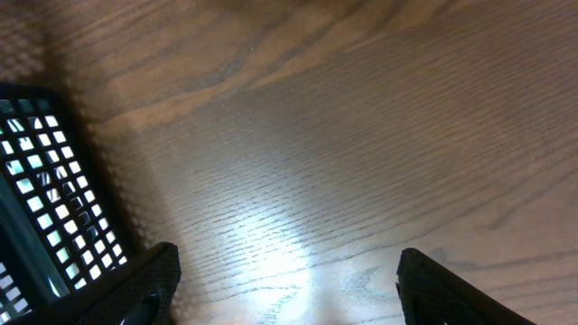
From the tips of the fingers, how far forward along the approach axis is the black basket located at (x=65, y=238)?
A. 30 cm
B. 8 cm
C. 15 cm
B. 8 cm
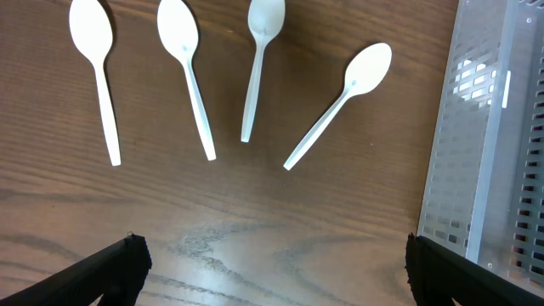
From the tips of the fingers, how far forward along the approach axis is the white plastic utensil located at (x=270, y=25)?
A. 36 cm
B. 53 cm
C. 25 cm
C. 25 cm
